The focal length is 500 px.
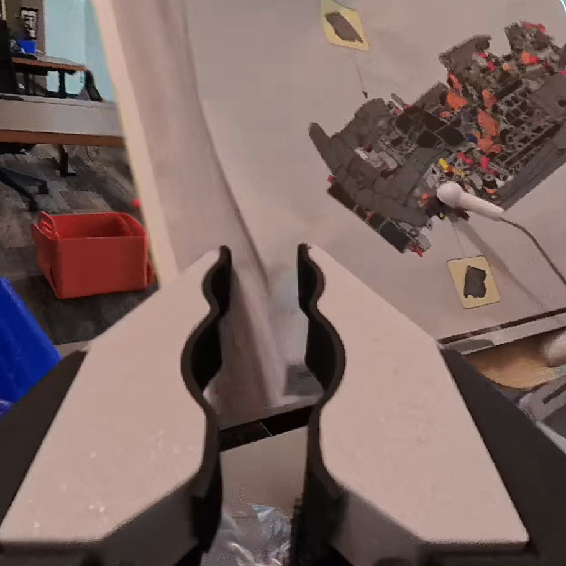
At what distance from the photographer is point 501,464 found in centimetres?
7.3

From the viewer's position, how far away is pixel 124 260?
2.121 meters

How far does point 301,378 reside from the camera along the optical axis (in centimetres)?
14.8

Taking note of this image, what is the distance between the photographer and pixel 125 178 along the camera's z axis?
156.73 inches

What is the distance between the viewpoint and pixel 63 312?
1.977 meters

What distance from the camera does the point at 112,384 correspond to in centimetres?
8.4

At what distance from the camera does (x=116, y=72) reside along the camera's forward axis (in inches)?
6.90

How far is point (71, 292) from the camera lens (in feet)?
6.693
